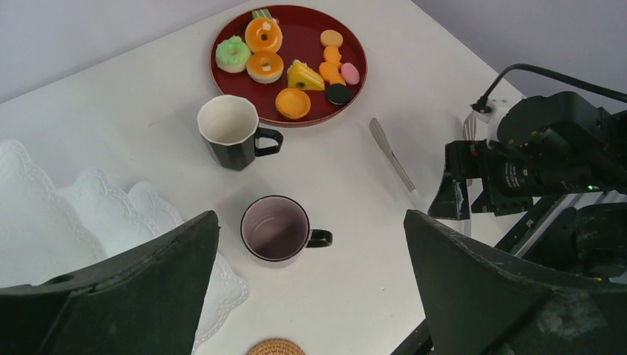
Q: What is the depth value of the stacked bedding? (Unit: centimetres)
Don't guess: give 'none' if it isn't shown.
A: none
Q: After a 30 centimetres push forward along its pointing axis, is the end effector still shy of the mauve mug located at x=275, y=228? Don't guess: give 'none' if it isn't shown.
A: no
